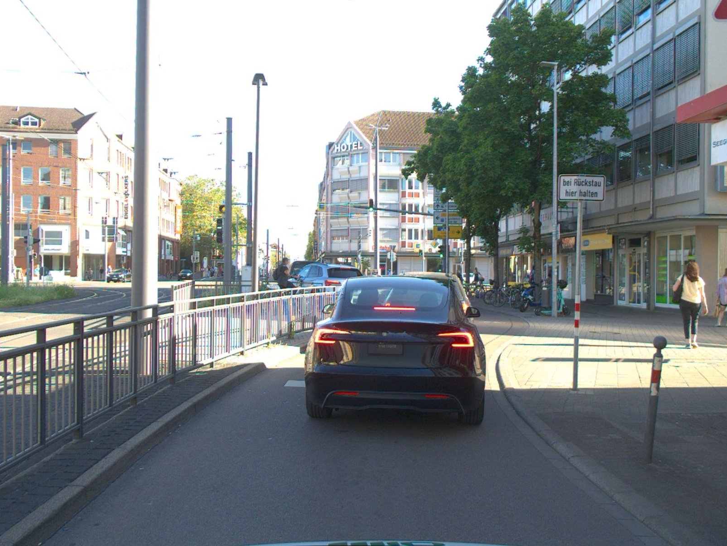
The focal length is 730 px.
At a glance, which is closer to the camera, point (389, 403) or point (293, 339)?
point (389, 403)

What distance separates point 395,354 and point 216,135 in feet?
67.4

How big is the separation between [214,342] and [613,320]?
16.9 meters

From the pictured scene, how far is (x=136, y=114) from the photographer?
9.57m

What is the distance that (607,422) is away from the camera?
7.42 metres

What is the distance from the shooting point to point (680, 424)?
7.36 m

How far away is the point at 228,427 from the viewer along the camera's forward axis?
23.3 feet

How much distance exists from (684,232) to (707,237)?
1.55m

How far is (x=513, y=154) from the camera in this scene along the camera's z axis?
28846 millimetres

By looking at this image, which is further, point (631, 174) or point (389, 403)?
point (631, 174)

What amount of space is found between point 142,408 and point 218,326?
315 cm

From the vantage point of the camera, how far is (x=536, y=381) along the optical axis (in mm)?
10207

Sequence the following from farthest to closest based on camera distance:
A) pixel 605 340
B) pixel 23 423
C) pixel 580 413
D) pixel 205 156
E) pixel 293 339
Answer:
pixel 205 156, pixel 605 340, pixel 293 339, pixel 580 413, pixel 23 423

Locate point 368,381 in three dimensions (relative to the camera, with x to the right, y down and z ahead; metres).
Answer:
(0.05, 0.96, 6.85)

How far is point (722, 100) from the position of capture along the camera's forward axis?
28.7ft

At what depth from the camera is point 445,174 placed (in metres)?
34.2

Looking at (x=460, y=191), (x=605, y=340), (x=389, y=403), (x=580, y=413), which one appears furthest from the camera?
(x=460, y=191)

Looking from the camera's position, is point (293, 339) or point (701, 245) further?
point (701, 245)

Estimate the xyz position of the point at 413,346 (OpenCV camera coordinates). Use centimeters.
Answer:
(46, 65, 684)

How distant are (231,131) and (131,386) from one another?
19.7 m

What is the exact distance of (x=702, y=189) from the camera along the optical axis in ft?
85.5

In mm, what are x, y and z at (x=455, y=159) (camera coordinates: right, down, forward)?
(3817, -4493, 30425)

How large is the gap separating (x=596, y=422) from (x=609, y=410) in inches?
33.0
